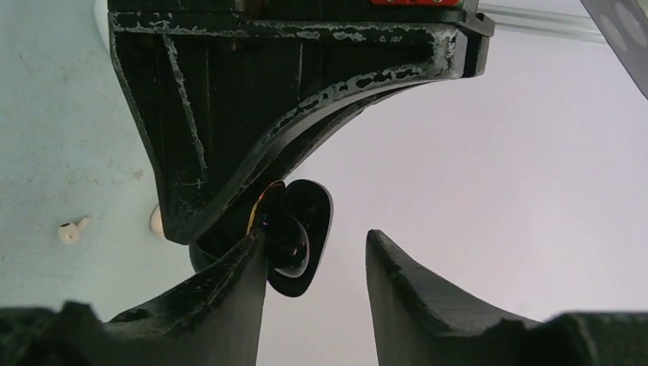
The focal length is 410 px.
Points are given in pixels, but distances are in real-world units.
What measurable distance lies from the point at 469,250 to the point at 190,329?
739 mm

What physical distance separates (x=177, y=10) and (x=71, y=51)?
26.1cm

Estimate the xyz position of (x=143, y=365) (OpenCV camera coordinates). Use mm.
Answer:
(-22, 22, 49)

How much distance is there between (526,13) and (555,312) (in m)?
0.569

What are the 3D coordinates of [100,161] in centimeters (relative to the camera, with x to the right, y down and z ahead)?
(-20.1, -1.9, 36.3)

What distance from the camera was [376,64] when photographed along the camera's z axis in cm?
9.6

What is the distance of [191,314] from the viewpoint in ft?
0.241

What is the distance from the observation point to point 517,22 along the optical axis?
828mm

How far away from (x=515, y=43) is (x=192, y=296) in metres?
0.905

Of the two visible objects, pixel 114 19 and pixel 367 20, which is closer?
pixel 367 20

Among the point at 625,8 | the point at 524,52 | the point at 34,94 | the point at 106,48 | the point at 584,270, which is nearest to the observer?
the point at 625,8

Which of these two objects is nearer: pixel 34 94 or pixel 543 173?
pixel 34 94

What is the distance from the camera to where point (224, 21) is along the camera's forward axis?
0.102m

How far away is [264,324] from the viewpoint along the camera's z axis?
78.4 centimetres

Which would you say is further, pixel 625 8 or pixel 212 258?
pixel 212 258

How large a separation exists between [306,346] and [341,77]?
2.405 feet

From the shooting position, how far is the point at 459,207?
30.15 inches

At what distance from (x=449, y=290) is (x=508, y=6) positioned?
2.944 ft

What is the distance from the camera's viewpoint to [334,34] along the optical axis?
0.090 metres

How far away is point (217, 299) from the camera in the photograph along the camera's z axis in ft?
0.272

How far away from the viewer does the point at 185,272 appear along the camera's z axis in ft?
1.783

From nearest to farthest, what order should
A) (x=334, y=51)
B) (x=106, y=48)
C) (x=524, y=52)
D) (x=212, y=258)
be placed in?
(x=334, y=51) → (x=212, y=258) → (x=106, y=48) → (x=524, y=52)

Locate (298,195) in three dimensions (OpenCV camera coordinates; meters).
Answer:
(-0.010, 0.005, 0.160)
